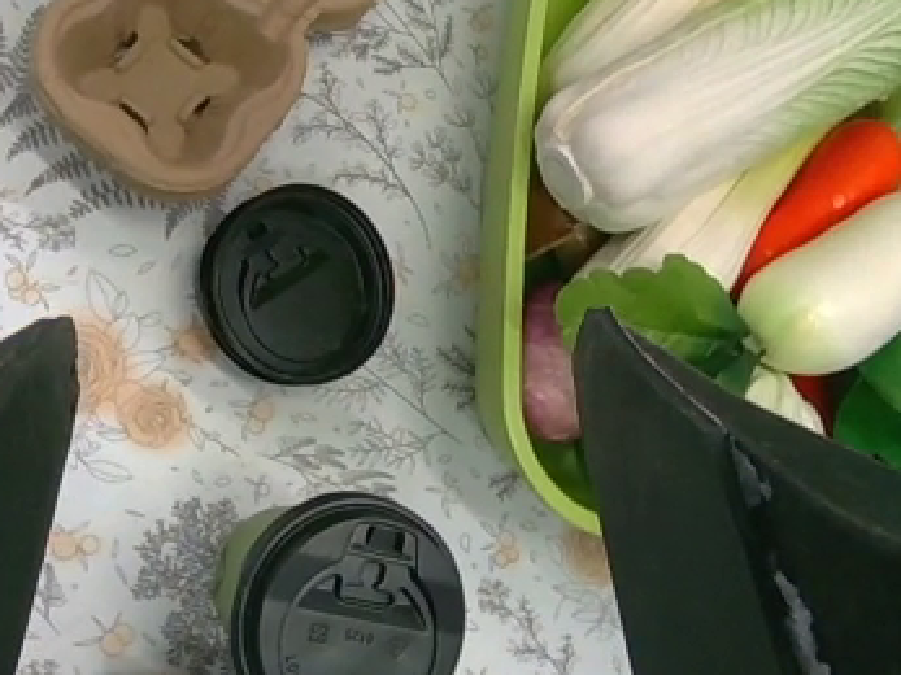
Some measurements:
Input: need to line the fingers up with the brown cup carrier located at (170, 55), which way, left or right?
Output: left
Input: How far should the end effector advance along its axis to be level with the black lid located at (297, 271)?
Output: roughly 20.5 cm
Input: gripper has to go left to reach the black lid located at (297, 271)? Reply YES or NO.
Output: YES
